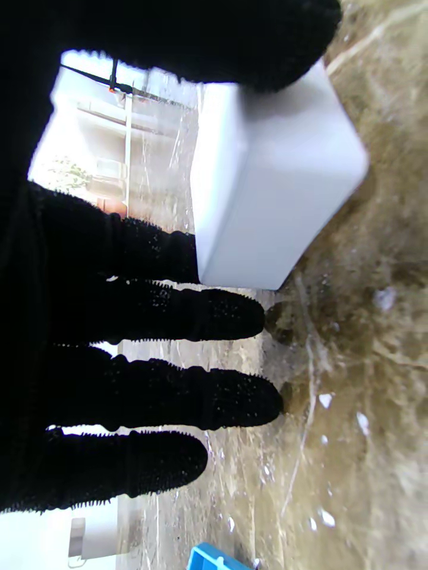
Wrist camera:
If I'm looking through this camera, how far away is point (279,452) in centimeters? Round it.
11 centimeters.
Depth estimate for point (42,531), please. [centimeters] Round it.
It's about 44 centimeters away.
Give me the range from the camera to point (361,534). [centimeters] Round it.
Its depth is about 8 centimeters.
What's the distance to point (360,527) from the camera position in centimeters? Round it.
8 centimeters, roughly.
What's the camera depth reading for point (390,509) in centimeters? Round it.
That's 7 centimeters.
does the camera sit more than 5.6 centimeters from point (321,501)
yep
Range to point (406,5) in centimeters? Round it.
The camera is 9 centimeters from point (406,5).
